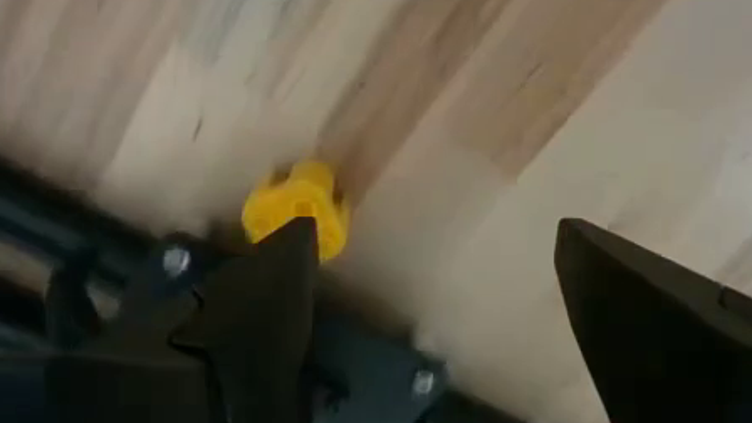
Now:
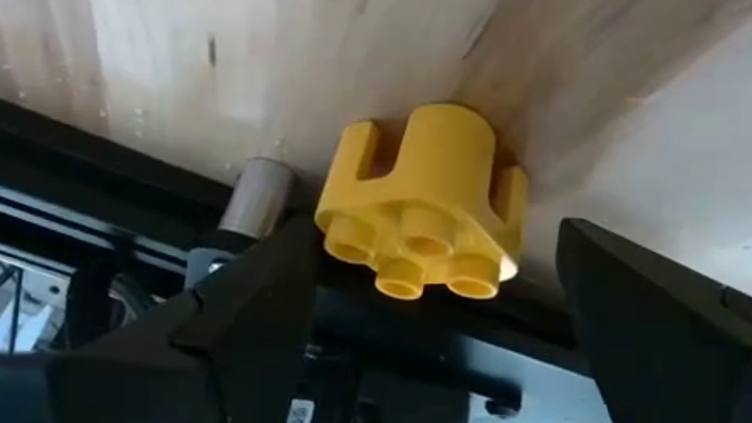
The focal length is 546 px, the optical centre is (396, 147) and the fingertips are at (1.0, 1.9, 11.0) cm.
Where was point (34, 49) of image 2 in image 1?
[80, 132]
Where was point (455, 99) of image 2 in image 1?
[315, 158]
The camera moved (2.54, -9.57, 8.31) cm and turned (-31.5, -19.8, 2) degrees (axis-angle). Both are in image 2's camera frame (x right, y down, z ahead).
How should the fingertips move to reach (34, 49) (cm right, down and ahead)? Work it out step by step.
Match in image 1: (80, 132)
Lens distortion: small
Without the rotation = (80, 132) rotated by (31.5, 19.8, -2) degrees = (264, -175)
Disparity in x = 264 - 34 = 230 px
Pixels from centre = 264 - 396 = -132 px
Depth = (focal length * move right - pixels from centre * move ahead) / disparity = (546 * 2.54 - (-132) * 8.31) / 230 = (1386.84 - (-1096.92)) / 230 = 2483.76 / 230 = 10.8 cm
Right of the camera ≈ -7.3 cm
Down from the camera ≈ -2.0 cm
Offset = (right, down, depth) - fingertips = (-7.3, -2.0, 10.8) - (1.0, 1.9, 11.0) = (-8.3, -3.9, -0.2) cm
Is that point where the fingertips would close? no
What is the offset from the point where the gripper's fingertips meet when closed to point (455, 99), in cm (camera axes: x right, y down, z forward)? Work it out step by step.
Match in image 1: (315, 158)
Lens distortion: small
Without the rotation = (315, 158) rotated by (31.5, 19.8, -2) degrees = (508, -178)
Disparity in y = -178 - 99 = -277 px
Pixels from centre = -178 - 147 = -325 px
Depth = (focal length * move down - pixels from centre * move ahead) / disparity = (546 * (-9.57) - (-325) * 8.31) / (-277) = (-5225.22 - (-2700.75)) / (-277) = -2524.47 / (-277) = 9.1 cm
Right of the camera = (x - centre x) * depth / focal length = (455 - 396) * 9.1 / 546 = 1.0 cm
Down from the camera = (y - centre y) * depth / focal length = (99 - 147) * 9.1 / 546 = -0.8 cm
Offset = (right, down, depth) - fingertips = (1.0, -0.8, 9.1) - (1.0, 1.9, 11.0) = (0.0, -2.7, -1.9) cm
Is that point where the fingertips would close? no
